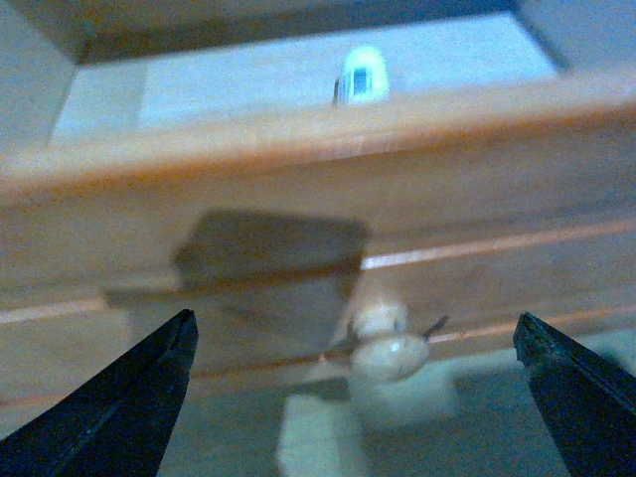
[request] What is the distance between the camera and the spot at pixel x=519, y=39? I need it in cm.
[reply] Depth: 29.7 centimetres.
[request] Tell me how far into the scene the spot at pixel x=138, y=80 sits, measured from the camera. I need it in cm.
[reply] It's roughly 29.4 centimetres from the lens.
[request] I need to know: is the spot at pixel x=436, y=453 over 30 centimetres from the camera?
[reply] Yes.
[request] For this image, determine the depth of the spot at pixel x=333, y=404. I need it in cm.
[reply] Somewhere near 40.2 centimetres.
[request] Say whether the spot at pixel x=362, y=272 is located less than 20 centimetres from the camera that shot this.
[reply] Yes.
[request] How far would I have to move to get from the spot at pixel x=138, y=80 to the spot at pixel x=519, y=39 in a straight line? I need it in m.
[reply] I'd say 0.288 metres.
